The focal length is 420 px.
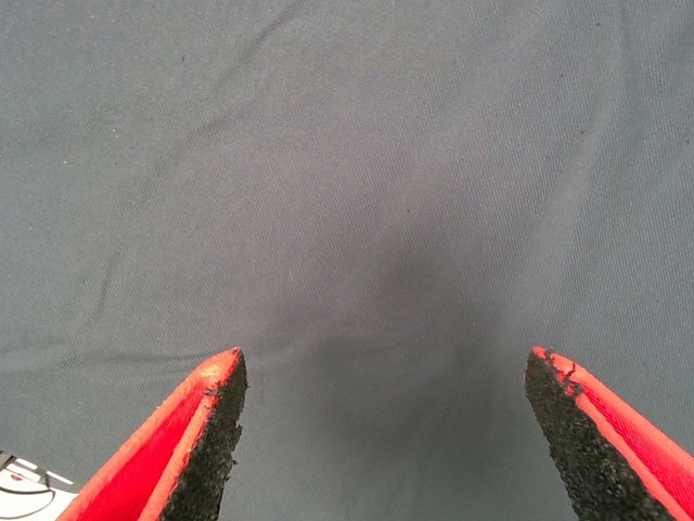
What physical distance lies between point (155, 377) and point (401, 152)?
0.145 m

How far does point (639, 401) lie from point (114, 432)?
24.9 cm

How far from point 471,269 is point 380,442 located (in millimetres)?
92

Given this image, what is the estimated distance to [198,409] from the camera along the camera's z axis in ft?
0.248

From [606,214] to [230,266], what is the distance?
161 millimetres

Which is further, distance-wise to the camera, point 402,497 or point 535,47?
point 402,497

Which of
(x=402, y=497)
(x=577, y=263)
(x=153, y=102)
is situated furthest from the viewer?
(x=402, y=497)

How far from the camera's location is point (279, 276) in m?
0.178

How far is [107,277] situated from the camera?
0.571 ft

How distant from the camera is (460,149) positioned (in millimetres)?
167

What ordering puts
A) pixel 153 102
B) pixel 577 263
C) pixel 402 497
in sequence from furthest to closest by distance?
1. pixel 402 497
2. pixel 577 263
3. pixel 153 102

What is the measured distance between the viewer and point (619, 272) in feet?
0.600

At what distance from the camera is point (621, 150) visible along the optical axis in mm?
170

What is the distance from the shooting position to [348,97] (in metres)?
0.161

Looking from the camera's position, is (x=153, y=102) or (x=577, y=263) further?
(x=577, y=263)

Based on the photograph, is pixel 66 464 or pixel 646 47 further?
pixel 66 464

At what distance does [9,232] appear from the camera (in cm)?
16.8

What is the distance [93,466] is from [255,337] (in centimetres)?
10.2

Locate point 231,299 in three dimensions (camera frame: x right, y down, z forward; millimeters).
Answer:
(-51, 13, 179)

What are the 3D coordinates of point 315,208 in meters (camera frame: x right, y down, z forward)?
(-0.014, -0.024, 0.171)

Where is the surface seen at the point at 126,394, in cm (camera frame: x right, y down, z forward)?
(-10.1, 5.7, 18.7)

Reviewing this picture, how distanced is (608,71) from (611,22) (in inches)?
0.68

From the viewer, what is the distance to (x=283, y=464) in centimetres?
20.0
